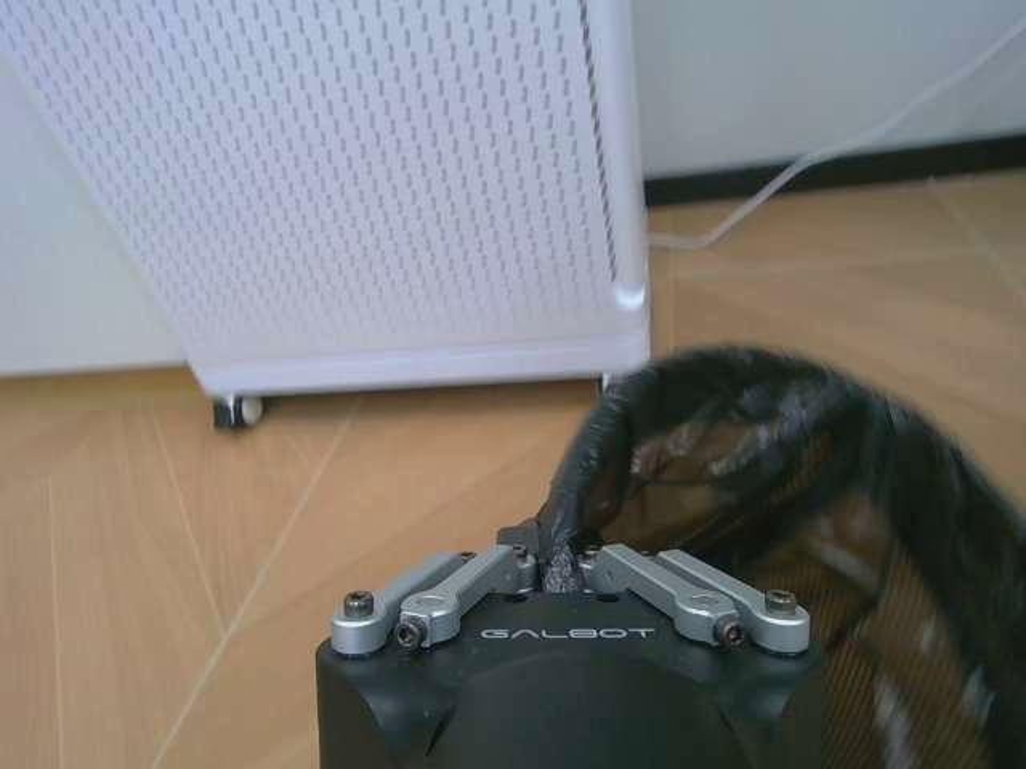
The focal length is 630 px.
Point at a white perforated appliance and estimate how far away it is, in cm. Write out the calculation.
Position in the image: (358, 193)
Opposite edges: (96, 197), (640, 197)
Apparent span = 640 - 96 = 544 px
Real span ≈ 54.5 cm
Depth = focal length × real span / apparent span = 630 × 54.5 / 544 = 63.1 cm
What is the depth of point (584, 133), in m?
0.520
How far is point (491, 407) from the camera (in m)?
0.761
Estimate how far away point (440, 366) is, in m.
0.702
